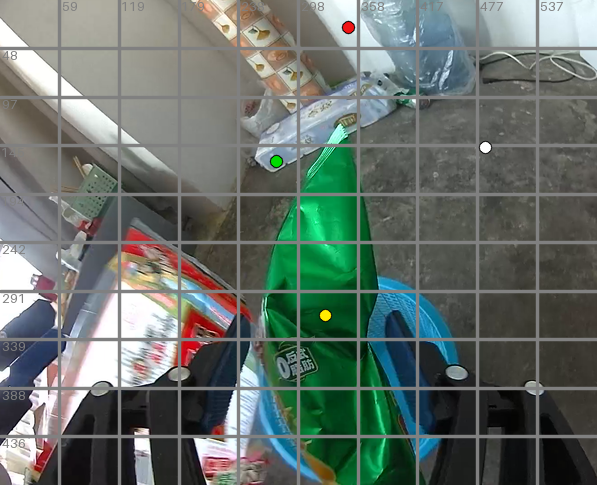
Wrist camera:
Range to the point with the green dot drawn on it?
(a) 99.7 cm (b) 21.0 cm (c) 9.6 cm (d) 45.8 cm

a

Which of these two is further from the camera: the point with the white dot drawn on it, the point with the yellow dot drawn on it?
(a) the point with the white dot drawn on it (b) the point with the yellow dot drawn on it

a

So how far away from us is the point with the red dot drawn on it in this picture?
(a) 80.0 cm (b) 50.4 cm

a

